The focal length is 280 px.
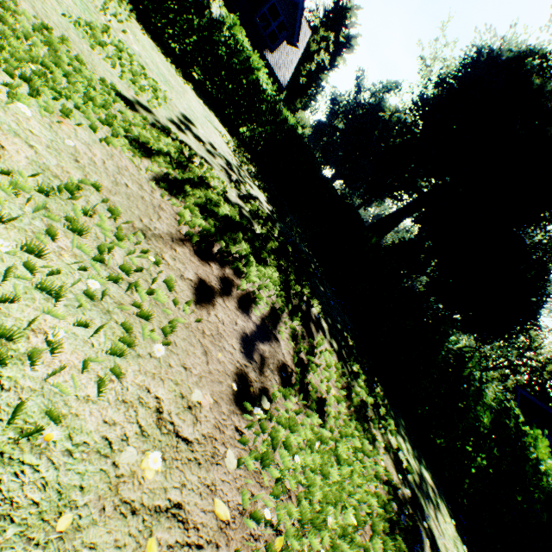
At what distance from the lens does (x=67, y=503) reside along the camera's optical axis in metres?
1.04

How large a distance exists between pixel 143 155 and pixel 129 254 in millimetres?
1905

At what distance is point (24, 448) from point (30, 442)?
2 cm

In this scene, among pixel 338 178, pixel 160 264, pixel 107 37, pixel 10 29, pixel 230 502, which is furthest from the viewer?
pixel 338 178

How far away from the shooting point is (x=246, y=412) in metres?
2.15

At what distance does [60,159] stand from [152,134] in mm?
2078

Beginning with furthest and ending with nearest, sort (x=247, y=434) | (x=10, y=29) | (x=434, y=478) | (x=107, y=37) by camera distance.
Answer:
(x=434, y=478) > (x=107, y=37) > (x=10, y=29) > (x=247, y=434)

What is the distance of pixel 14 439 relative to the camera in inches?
40.6

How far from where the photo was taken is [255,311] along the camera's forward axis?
347 cm

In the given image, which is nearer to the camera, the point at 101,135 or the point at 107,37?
the point at 101,135

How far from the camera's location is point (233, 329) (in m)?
2.82

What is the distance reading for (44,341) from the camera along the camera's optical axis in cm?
130

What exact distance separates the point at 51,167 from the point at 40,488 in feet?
6.65

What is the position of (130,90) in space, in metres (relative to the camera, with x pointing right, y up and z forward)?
(-2.35, 2.99, 4.46)

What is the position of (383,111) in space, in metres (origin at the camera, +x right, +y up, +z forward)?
(21.71, 33.23, 55.81)

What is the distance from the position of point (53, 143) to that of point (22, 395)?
2.03m

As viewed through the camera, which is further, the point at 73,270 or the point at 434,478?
the point at 434,478

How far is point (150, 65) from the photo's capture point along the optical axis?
6.10m

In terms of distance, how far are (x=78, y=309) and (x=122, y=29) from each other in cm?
717

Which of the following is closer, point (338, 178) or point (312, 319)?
point (312, 319)

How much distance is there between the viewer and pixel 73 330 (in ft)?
4.70

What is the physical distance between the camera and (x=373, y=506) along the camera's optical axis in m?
2.86

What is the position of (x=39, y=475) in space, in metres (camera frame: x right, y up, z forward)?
(-0.88, -0.74, 1.03)
